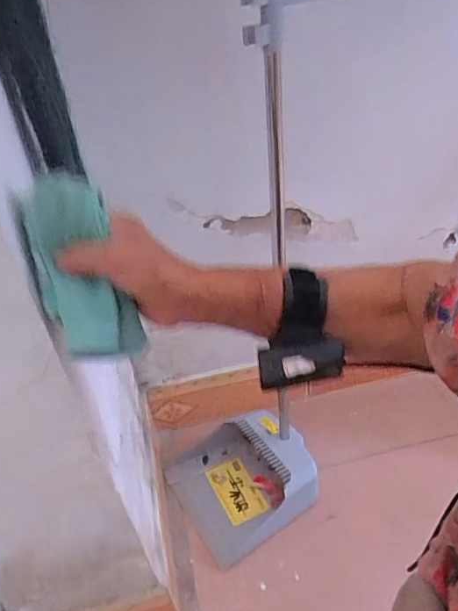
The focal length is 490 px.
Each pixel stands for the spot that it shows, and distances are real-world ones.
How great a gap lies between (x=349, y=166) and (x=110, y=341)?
0.57 metres

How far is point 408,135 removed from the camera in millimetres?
819

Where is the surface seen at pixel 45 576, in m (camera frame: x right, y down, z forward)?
(-0.222, 0.330, 0.571)

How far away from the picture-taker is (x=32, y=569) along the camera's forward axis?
1.839 feet

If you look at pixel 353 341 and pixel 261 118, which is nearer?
pixel 353 341

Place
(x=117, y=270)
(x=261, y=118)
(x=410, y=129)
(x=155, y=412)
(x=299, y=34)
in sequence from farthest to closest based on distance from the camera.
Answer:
(x=155, y=412), (x=410, y=129), (x=261, y=118), (x=299, y=34), (x=117, y=270)

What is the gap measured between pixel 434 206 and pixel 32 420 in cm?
78.0

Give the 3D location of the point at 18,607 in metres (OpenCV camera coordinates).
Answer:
(-0.263, 0.382, 0.589)

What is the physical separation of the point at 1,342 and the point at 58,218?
12.5 centimetres

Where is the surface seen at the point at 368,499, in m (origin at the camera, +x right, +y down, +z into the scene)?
(0.259, 0.363, 0.860)

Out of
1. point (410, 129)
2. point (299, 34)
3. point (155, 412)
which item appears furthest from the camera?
point (155, 412)

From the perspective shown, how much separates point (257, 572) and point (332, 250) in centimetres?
58.5

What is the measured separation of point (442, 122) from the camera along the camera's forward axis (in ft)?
2.71

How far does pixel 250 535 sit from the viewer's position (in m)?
0.79

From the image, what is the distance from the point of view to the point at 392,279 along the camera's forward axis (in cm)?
40.3

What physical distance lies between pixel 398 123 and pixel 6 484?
2.415 ft

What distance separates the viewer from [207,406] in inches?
40.48

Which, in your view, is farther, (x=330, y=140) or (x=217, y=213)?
(x=217, y=213)

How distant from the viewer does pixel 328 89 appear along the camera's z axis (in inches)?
27.16

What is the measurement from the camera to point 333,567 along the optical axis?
30.31 inches

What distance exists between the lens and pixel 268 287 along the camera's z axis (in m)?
0.40

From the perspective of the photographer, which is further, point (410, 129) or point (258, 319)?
point (410, 129)

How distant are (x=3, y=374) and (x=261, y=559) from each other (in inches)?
21.84
